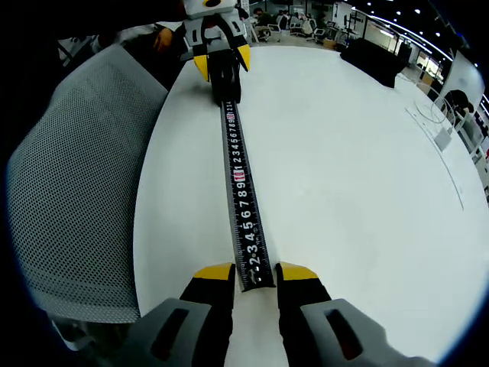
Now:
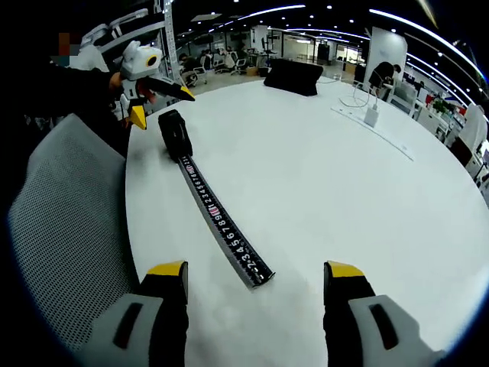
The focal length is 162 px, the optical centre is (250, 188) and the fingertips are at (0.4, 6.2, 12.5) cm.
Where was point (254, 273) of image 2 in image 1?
[252, 274]
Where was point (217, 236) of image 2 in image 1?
[230, 209]
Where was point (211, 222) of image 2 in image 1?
[230, 188]
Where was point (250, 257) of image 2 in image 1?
[257, 250]
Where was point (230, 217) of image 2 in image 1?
[254, 190]
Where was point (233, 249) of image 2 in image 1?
[241, 233]
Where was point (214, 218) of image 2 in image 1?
[235, 184]
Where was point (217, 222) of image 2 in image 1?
[236, 192]
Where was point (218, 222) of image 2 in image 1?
[238, 191]
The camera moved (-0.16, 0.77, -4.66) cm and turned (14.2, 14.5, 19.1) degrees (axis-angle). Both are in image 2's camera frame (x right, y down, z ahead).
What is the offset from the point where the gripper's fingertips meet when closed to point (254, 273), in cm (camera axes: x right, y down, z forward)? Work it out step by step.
In image 1: (252, 274)
Lens distortion: small
Without the rotation = (252, 274) rotated by (-14.2, -14.5, -19.1) degrees = (249, 335)
Shift in y = 335 - 273 = 62 px
Pixels from centre = 335 - 188 = 147 px
Depth = (focal length × move down - pixels from centre × move ahead) / shift = (162 × 0.77 - 147 × (-4.66)) / 62 = (124.74 - (-685.02)) / 62 = 809.76 / 62 = 13.1 cm
Right of the camera ≈ 0.3 cm
Down from the camera ≈ 7.7 cm
From the fingertips = (right, down, depth) - fingertips = (0.3, 7.7, 13.1) - (0.4, 6.2, 12.5) = (-0.1, 1.5, 0.6) cm
Would closing now pinch that exact spot? maybe
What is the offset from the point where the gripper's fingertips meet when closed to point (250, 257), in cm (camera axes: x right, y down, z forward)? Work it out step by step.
In image 1: (257, 250)
Lens distortion: small
Without the rotation = (257, 250) rotated by (-14.2, -14.5, -19.1) degrees = (245, 302)
Shift in y = 302 - 257 = 45 px
Pixels from centre = 302 - 188 = 114 px
Depth = (focal length × move down - pixels from centre × move ahead) / shift = (162 × 0.77 - 114 × (-4.66)) / 45 = (124.74 - (-531.24)) / 45 = 655.98 / 45 = 14.6 cm
Right of the camera ≈ -0.1 cm
Down from the camera ≈ 6.6 cm
From the fingertips = (right, down, depth) - fingertips = (-0.1, 6.6, 14.6) - (0.4, 6.2, 12.5) = (-0.5, 0.4, 2.1) cm
Would closing now pinch that exact spot? no
